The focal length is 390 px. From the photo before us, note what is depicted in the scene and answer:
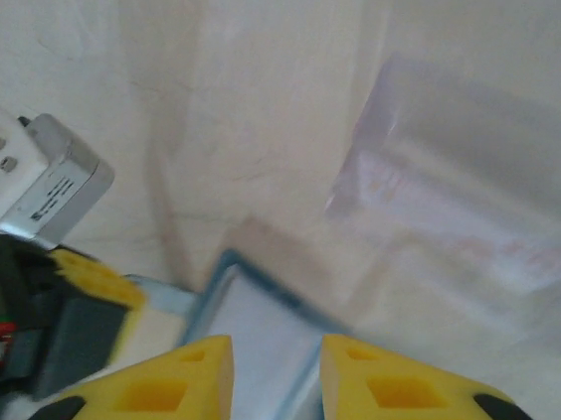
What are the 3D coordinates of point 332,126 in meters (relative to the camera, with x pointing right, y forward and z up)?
(0.028, 0.214, 0.046)

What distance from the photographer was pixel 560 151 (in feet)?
0.56

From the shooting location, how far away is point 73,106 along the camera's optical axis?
29.7 centimetres

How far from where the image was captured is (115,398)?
6.3 cm

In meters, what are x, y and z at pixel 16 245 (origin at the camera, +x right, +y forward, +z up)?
(-0.122, 0.176, -0.017)

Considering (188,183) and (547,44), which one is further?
(188,183)

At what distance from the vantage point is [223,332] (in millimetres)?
235

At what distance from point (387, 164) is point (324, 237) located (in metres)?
0.05

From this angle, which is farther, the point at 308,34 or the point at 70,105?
the point at 70,105

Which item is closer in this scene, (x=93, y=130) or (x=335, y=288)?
(x=335, y=288)

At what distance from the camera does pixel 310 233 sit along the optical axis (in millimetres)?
222

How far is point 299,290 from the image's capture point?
0.744ft

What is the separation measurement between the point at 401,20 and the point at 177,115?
0.15m

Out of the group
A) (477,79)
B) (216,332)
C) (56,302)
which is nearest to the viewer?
(56,302)

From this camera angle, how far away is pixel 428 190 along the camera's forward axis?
19.5 cm

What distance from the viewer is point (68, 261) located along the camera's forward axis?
0.20m

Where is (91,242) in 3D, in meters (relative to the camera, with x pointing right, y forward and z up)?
(-0.146, 0.296, -0.025)

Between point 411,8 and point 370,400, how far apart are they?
0.632ft

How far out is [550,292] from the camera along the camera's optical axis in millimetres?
177

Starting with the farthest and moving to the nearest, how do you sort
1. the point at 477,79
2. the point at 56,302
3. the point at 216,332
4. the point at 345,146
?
the point at 216,332 → the point at 345,146 → the point at 477,79 → the point at 56,302

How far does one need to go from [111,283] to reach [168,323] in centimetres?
7.3

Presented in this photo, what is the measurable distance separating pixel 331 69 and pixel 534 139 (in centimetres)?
10.3

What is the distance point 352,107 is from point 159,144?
13.3cm
